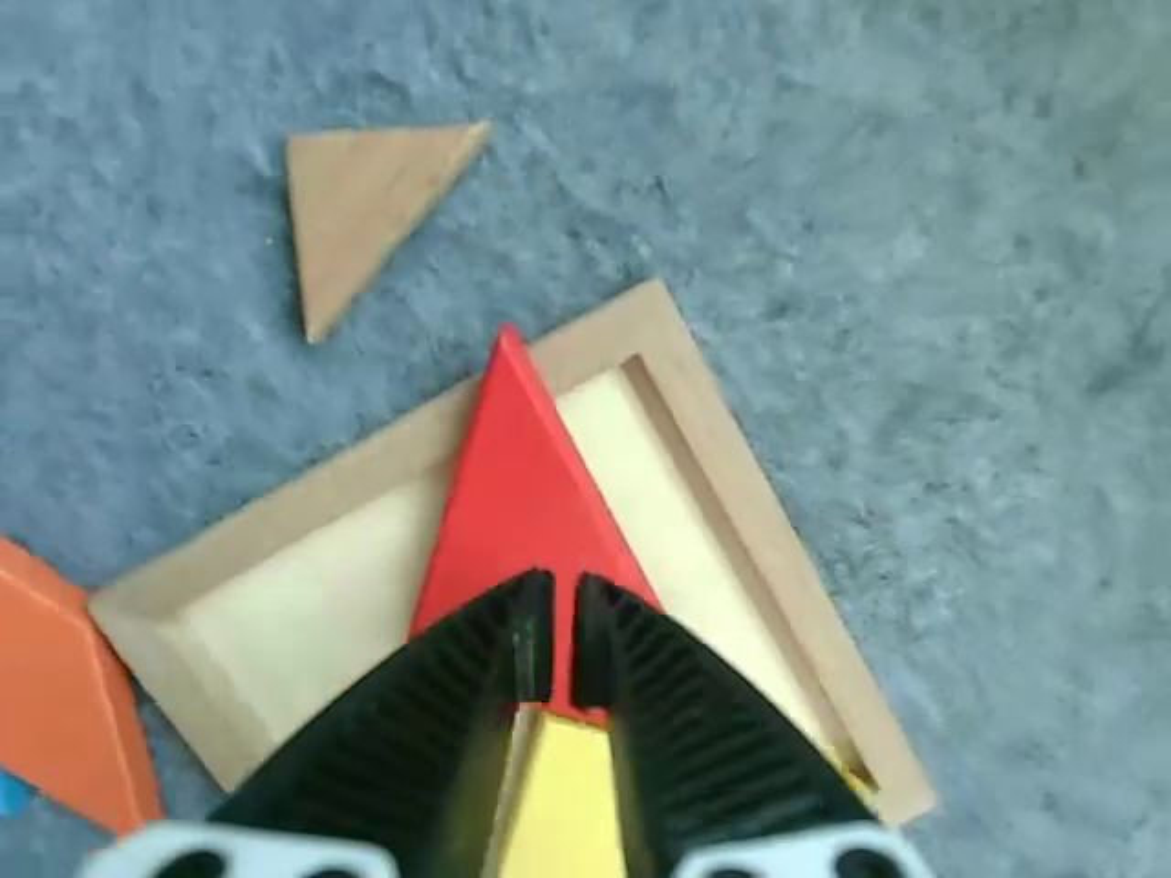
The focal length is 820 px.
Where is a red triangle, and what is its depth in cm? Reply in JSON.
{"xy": [522, 496], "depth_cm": 14.1}
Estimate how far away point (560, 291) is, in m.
0.150
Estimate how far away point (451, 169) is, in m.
0.136
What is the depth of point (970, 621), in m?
0.168
